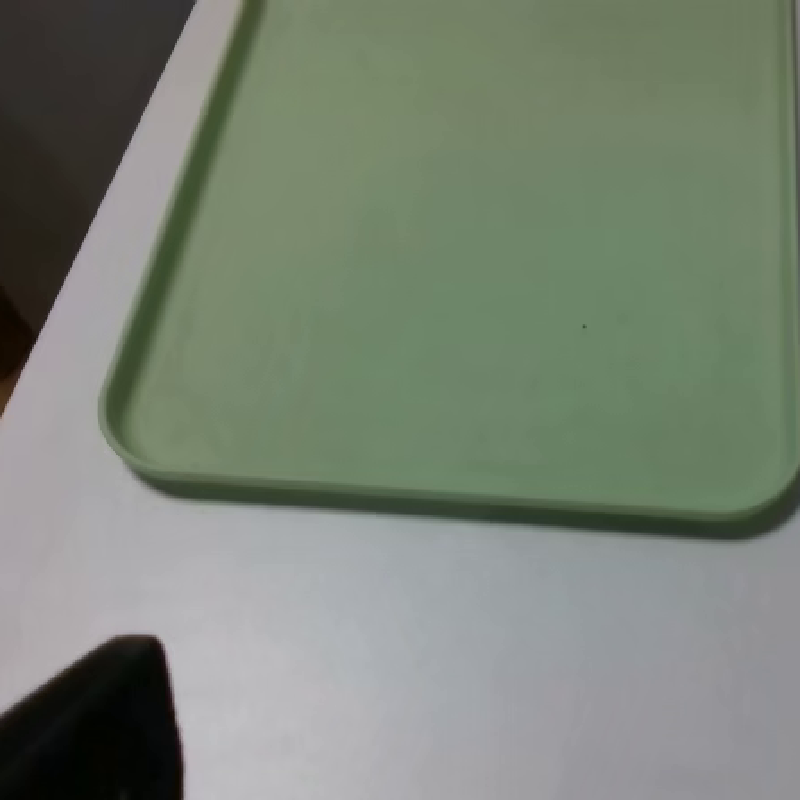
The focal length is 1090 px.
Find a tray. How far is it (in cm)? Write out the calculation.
Location: (473, 263)
Edges: (151, 261), (797, 261)
Size in pixels = 797 - 151 = 646 px
True size ≈ 26.6 cm
Depth = focal length · true size / size in pixels = 1090 · 26.6 / 646 = 44.9 cm
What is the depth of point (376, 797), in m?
0.342
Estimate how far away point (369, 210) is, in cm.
47.4
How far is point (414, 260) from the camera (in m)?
0.458
